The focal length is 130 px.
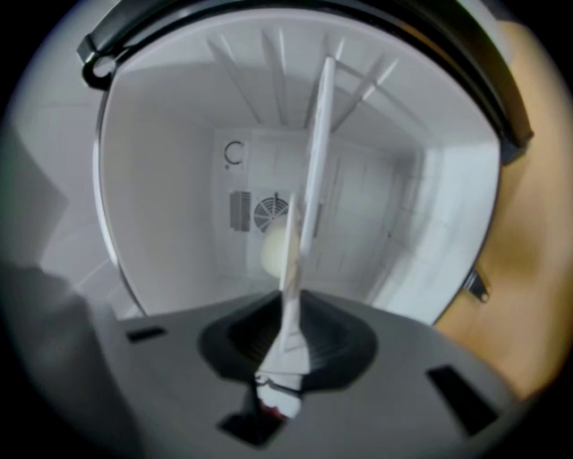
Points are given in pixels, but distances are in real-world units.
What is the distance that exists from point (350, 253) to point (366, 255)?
4.3 centimetres

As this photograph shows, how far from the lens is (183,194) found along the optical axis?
175 mm

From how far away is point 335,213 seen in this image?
0.27 m

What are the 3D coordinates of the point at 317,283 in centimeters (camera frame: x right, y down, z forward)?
(7.2, 14.2, 31.8)

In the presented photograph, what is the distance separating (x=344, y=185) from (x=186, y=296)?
360mm

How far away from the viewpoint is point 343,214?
0.870 ft

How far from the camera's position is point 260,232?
0.28m

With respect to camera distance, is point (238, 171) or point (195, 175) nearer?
point (195, 175)

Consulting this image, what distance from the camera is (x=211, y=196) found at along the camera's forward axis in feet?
0.84

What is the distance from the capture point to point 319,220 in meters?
0.27

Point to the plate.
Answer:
[276,250]

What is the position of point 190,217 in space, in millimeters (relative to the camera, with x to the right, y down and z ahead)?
(-167, -16, 199)

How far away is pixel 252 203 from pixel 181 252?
15.6 cm

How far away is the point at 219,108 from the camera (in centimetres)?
13.9

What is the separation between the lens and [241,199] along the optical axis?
26.1cm

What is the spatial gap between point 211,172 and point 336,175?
24.6cm

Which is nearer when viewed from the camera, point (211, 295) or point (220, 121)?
point (220, 121)
